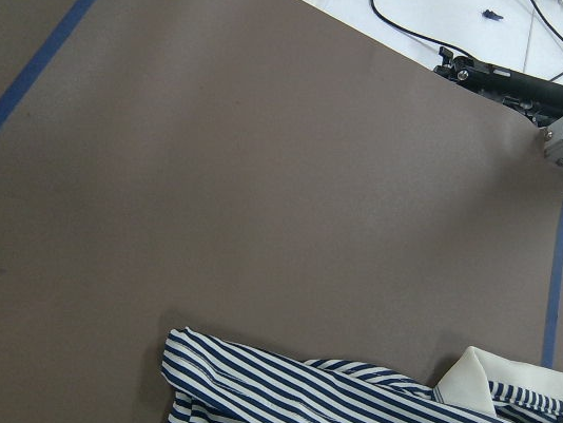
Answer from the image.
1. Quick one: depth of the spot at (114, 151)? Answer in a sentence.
I'd say 31.0cm.
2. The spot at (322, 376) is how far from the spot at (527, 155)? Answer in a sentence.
I get 26.3cm.
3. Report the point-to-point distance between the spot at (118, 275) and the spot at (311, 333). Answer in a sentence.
It comes to 12.0cm.
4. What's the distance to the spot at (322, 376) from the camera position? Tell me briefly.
About 28.8cm from the camera.
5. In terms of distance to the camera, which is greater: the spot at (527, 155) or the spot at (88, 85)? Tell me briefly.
Probably the spot at (527, 155).
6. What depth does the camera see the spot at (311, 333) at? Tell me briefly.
Estimated at 30.4cm.
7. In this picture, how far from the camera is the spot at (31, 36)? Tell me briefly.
Approximately 32.2cm.
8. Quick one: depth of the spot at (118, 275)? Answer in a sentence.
The camera is 28.4cm from the spot at (118, 275).
